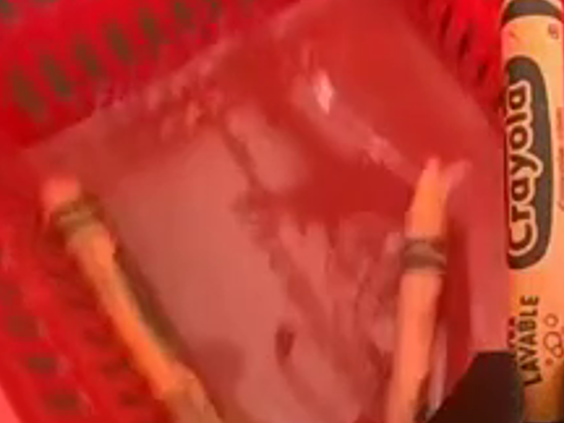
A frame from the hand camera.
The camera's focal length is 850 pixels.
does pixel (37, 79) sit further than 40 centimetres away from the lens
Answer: no
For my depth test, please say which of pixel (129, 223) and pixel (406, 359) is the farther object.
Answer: pixel (129, 223)
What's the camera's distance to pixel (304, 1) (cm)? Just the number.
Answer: 19.2
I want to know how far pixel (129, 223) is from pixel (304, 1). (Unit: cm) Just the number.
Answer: 6.1
